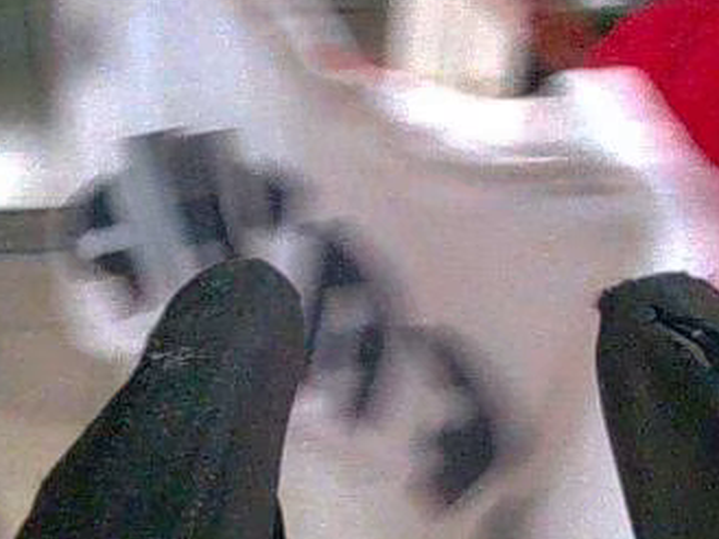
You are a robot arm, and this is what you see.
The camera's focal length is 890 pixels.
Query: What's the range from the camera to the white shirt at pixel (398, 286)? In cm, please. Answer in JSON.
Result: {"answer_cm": 36}
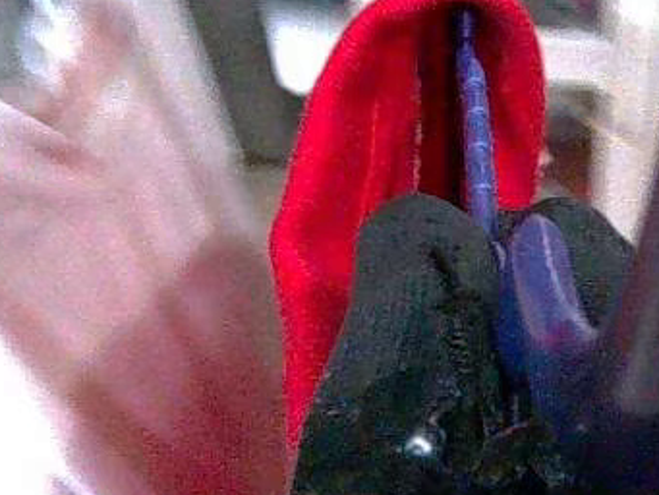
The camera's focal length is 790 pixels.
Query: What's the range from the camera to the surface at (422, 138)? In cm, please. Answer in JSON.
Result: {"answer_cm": 14}
